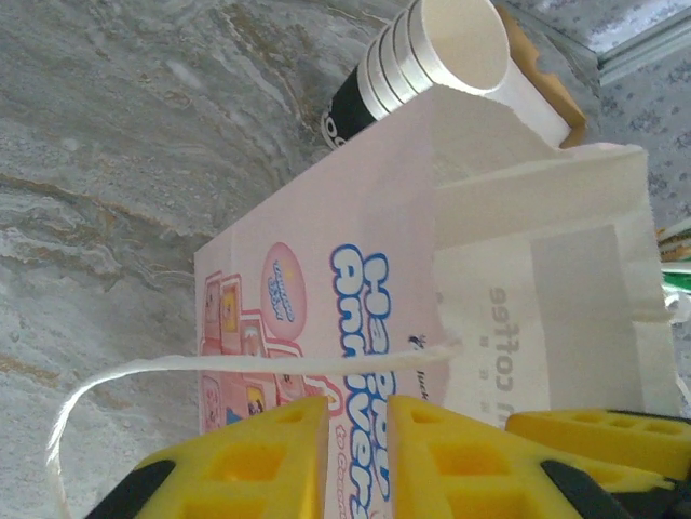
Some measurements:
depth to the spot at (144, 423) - 33 centimetres
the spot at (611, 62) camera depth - 78 centimetres
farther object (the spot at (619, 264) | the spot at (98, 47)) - The spot at (98, 47)
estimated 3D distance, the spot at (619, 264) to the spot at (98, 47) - 40 centimetres
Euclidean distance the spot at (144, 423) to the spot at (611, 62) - 93 centimetres
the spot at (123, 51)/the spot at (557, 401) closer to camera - The spot at (557, 401)
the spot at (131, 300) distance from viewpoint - 33 centimetres
